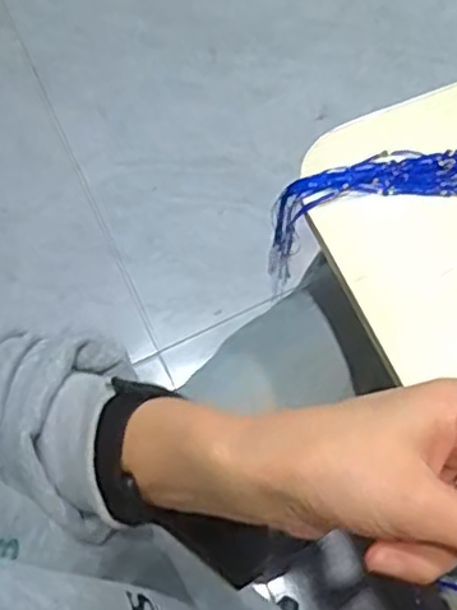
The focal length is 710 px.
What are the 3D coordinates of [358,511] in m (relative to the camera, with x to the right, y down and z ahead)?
(0.044, 0.068, 0.246)

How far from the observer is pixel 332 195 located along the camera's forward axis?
0.458 metres

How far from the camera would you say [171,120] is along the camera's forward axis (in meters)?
1.056

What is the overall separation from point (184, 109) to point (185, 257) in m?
0.243

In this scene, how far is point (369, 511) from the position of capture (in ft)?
0.801

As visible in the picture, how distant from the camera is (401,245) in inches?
17.61

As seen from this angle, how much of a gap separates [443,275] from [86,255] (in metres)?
0.656

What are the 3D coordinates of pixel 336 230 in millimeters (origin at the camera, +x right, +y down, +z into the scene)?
(70, -49, 448)

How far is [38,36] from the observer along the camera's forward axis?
3.595 ft

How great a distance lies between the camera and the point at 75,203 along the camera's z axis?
3.353ft

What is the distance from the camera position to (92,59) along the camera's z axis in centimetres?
109.3

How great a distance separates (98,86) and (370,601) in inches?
31.34

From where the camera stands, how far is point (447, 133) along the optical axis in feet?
1.550

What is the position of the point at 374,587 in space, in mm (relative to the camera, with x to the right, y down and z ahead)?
(168, 314, 839)

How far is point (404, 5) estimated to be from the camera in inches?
44.29

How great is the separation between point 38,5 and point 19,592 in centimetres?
104.4
